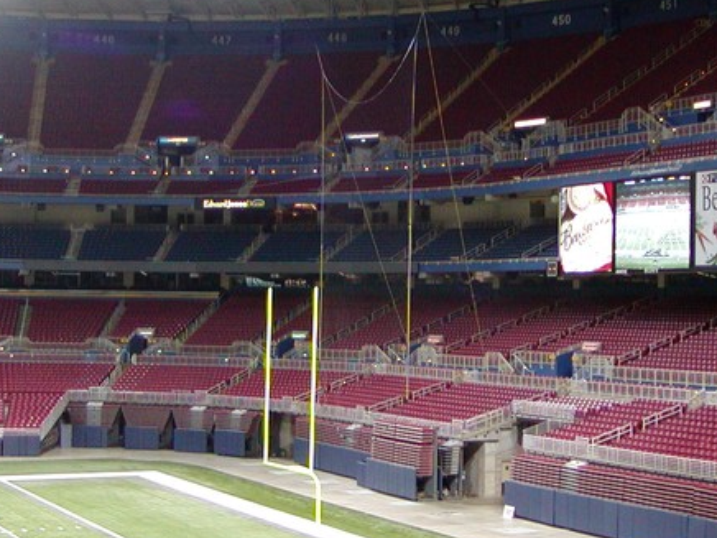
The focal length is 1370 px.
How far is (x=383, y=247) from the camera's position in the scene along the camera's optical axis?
198ft

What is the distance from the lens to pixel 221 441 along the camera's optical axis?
181ft

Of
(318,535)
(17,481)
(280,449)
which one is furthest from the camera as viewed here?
(280,449)

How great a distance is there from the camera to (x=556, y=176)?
48.6 meters

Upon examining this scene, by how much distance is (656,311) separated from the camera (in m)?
47.5

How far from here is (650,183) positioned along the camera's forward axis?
138 ft

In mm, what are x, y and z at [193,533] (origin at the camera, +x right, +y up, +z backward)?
(-4263, -6857, -36015)

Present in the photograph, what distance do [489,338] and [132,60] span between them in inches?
1096

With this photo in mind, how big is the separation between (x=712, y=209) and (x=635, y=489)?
9.31m

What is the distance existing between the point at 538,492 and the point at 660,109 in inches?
677

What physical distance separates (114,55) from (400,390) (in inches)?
1137

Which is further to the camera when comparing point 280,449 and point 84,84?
point 84,84

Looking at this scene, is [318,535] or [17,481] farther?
[17,481]

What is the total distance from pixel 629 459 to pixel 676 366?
6340 mm

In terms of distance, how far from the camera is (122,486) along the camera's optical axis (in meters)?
45.4

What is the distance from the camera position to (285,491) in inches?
1755

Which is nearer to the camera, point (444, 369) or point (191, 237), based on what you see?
point (444, 369)

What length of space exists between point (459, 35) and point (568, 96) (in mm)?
10128

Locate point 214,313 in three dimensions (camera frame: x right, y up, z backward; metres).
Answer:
(-6.65, -2.06, -64.33)

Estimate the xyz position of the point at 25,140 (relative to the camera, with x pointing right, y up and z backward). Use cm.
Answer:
(-1550, 599, -6527)

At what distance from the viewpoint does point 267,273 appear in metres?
65.4

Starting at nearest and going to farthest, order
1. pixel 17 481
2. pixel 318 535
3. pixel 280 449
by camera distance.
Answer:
pixel 318 535, pixel 17 481, pixel 280 449

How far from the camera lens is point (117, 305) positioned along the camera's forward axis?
65.0 meters
